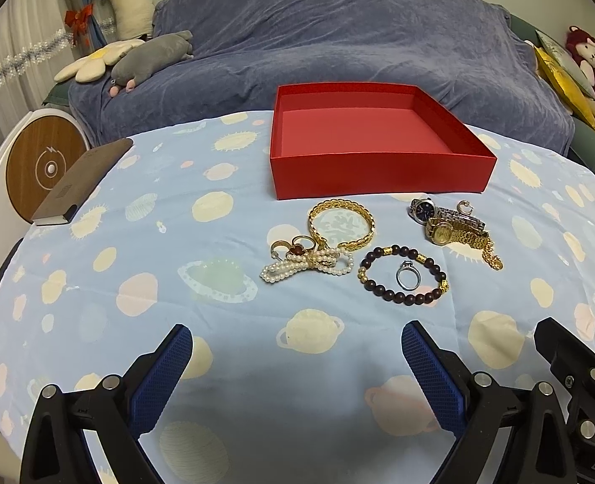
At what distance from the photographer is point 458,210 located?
23.4 centimetres

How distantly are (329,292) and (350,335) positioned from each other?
3.6 cm

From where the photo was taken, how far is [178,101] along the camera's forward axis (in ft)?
2.501

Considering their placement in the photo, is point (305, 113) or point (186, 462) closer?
point (186, 462)

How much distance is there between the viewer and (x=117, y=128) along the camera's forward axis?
0.811 m

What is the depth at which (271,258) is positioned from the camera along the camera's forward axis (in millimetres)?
210

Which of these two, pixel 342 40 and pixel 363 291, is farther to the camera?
pixel 342 40

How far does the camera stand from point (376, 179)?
0.236 meters

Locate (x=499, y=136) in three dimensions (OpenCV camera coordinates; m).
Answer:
(0.386, -0.209, 0.355)

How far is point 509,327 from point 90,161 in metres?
0.644

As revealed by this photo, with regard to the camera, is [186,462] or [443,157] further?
[443,157]

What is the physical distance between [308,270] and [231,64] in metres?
0.890

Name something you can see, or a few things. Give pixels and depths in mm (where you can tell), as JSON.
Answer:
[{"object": "silver ring", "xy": [408, 274]}, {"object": "red box", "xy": [380, 173], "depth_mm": 231}]

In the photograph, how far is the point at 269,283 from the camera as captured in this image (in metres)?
0.195

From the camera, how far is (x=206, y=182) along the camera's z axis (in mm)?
285

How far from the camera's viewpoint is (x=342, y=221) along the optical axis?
23.1 centimetres

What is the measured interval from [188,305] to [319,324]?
0.102m

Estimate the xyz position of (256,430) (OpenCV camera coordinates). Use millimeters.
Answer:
(-25, 114, 126)
